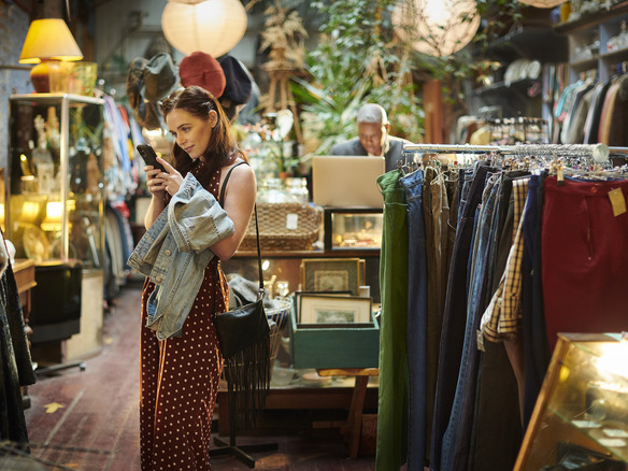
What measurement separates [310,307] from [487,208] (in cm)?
140

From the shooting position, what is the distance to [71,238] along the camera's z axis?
5148 millimetres

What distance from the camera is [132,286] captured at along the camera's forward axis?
8791 mm

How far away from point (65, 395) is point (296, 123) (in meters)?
5.24

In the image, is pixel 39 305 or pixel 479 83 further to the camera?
pixel 479 83

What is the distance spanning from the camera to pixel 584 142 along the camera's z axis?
6.22 meters

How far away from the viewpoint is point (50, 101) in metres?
4.93

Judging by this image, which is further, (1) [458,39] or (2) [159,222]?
(1) [458,39]

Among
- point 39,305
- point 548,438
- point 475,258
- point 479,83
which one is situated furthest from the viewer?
point 479,83

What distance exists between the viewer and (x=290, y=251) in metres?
3.95

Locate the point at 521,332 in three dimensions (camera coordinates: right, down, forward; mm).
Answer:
(608, 286, 2115)

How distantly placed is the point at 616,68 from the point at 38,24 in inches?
187

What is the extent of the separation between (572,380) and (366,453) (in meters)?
1.85

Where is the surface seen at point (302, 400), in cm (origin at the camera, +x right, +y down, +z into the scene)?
(-6, 85, 367)

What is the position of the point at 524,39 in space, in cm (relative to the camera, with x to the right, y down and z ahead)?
(225, -210, 772)

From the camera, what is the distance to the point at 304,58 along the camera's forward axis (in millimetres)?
9203

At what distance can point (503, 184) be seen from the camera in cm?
220

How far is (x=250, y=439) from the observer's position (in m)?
3.70

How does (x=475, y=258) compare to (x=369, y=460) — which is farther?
(x=369, y=460)

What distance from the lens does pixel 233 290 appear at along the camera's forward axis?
11.3 ft

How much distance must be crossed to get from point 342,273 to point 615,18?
3.96 meters

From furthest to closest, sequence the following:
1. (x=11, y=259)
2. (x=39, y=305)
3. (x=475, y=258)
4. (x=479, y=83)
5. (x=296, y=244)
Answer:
(x=479, y=83), (x=39, y=305), (x=296, y=244), (x=11, y=259), (x=475, y=258)

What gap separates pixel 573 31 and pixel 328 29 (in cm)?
245
